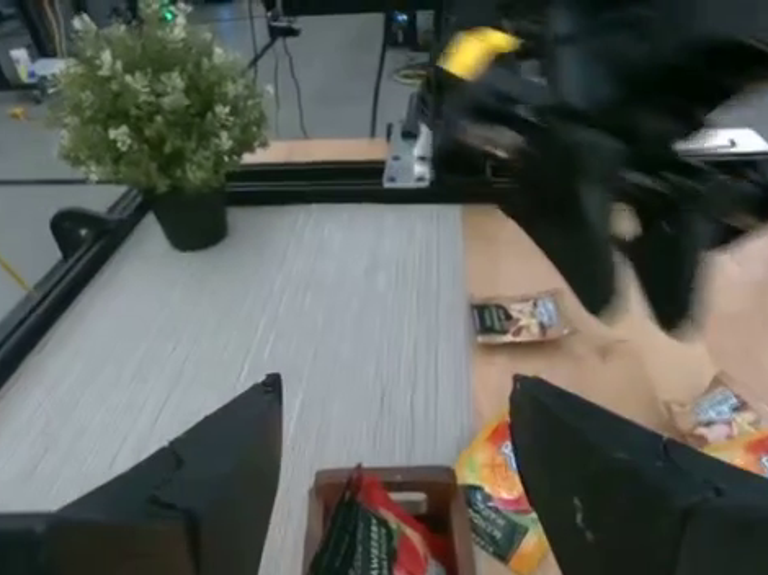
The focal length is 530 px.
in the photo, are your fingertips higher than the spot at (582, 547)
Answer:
Yes
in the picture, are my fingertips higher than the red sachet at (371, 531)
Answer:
Yes
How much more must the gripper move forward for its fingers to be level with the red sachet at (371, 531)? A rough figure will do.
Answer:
8 cm
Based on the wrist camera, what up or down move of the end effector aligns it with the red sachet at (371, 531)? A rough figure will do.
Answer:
Down: 12 cm
